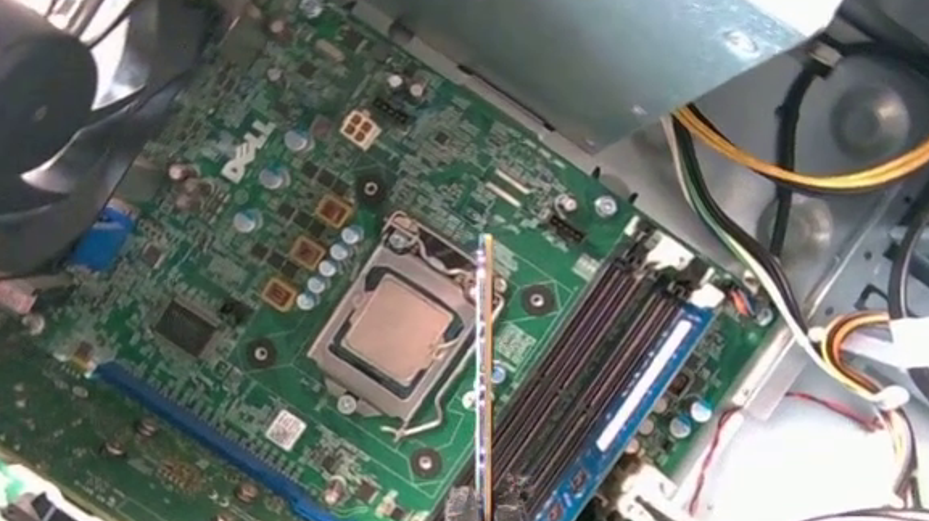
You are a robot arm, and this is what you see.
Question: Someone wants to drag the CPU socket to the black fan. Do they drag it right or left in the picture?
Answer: Left

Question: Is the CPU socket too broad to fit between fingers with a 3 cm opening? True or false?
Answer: True

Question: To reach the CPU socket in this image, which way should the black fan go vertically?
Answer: Down

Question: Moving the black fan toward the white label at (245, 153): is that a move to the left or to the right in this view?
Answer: Right

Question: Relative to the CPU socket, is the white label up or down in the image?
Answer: Up

